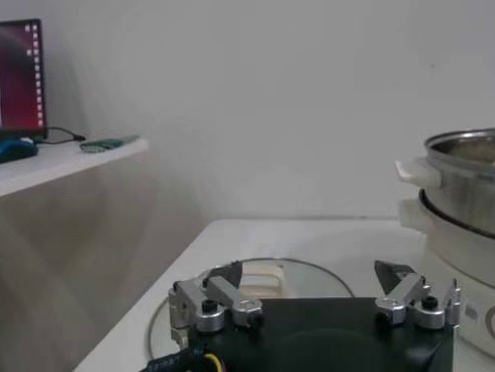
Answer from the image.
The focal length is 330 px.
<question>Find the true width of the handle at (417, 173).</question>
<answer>Just about 4.6 cm.</answer>
